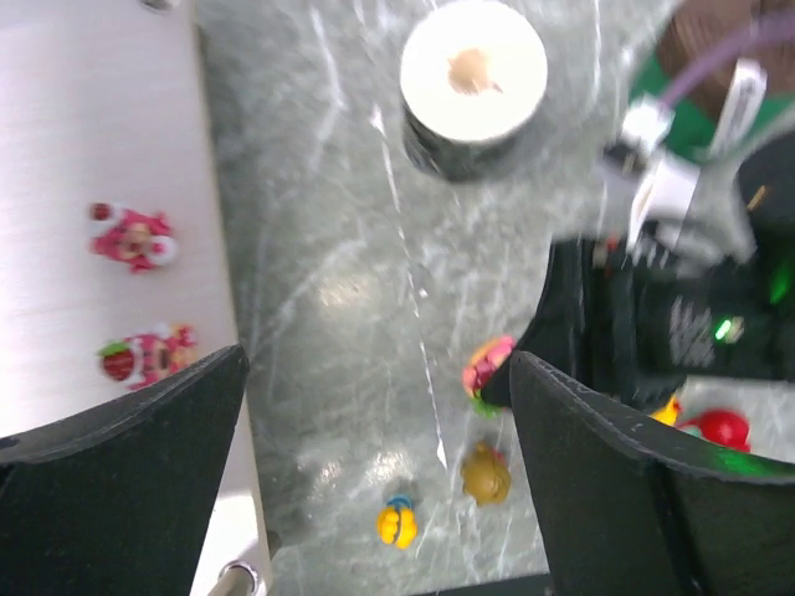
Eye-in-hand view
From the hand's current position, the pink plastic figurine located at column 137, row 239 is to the left.
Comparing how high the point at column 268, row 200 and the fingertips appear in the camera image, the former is higher.
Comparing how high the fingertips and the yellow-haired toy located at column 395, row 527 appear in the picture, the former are higher.
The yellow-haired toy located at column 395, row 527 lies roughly 27 cm from the fingertips.
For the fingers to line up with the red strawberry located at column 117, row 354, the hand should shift 17 cm to the left.
